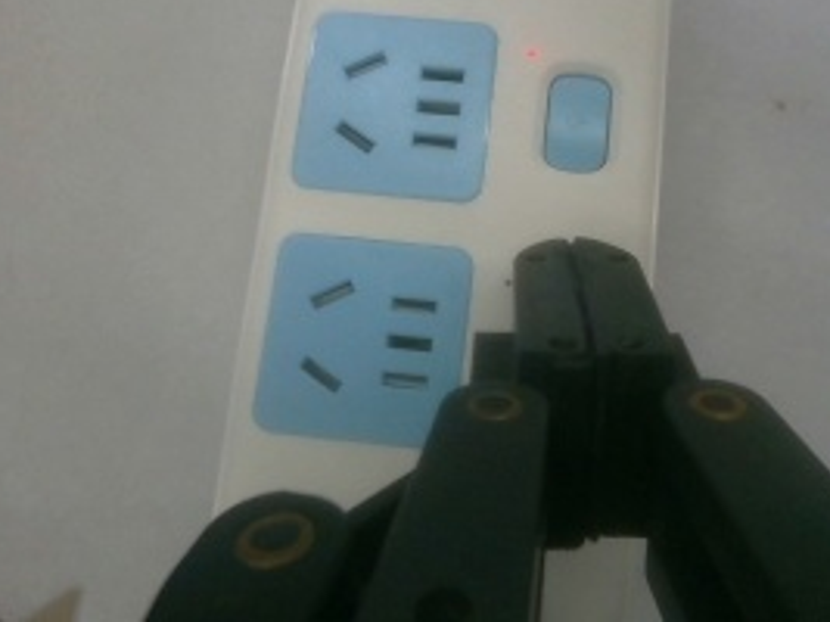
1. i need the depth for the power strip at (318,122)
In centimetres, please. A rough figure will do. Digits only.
12
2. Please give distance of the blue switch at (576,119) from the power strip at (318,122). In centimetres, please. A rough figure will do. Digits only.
5
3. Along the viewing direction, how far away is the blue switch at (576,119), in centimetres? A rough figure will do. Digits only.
12
